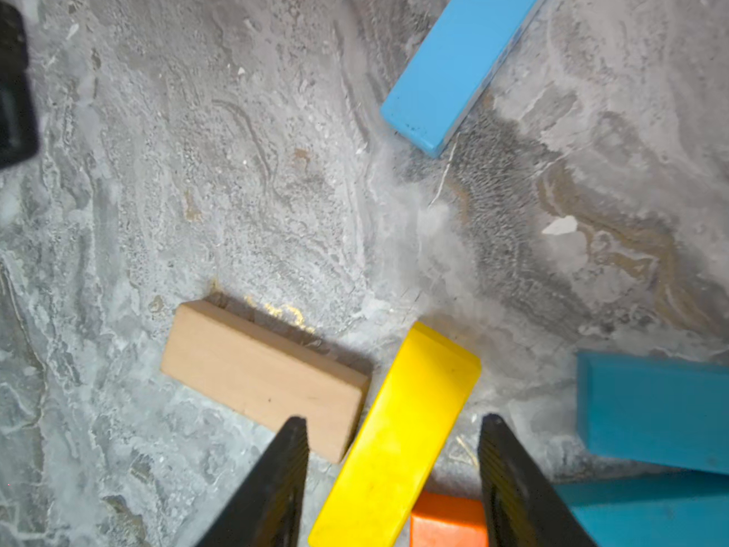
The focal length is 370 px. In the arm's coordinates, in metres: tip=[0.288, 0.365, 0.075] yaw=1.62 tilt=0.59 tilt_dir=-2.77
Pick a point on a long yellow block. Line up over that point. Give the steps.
Long yellow block: at (420, 400)
Going straight down, the gripper lands at: (424, 383)
Error right in the image: about -0.001 m
Error up in the image: about -0.006 m
Image right, in the arm's axes = (cos(yaw), sin(yaw)) = (cos(1.62), sin(1.62)) = (-0.049, 0.999)
Image up, in the arm's axes = (-sin(yaw), cos(yaw)) = (-0.999, -0.049)
Move = error right * image right + error up * image up = -0.001 * (-0.049, 0.999) + (-0.006) * (-0.999, -0.049) = (0.006, -0.001) m
New position = tip + move = (0.288, 0.365) + (0.006, -0.001) = (0.294, 0.364) m
Length of the move = sqrt(0.006^2 + (-0.001)^2) = 0.006 m
Lined up already (within 0.02 m)? 0.006 < 0.02, so yes
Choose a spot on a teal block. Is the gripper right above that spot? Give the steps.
Teal block: at (688, 517)
Going straight down, the gripper lands at: (424, 383)
Error right in the image: about 0.086 m
Error up in the image: about -0.034 m
Image right, in the arm's axes = (cos(yaw), sin(yaw)) = (cos(1.62), sin(1.62)) = (-0.049, 0.999)
Image up, in the arm's axes = (-sin(yaw), cos(yaw)) = (-0.999, -0.049)
Move = error right * image right + error up * image up = 0.086 * (-0.049, 0.999) + (-0.034) * (-0.999, -0.049) = (0.030, 0.088) m
New position = tip + move = (0.288, 0.365) + (0.030, 0.088) = (0.318, 0.453) m
Length of the move = sqrt(0.030^2 + 0.088^2) = 0.093 m
Lined up (within 0.02 m)? 0.093 >= 0.02, so no
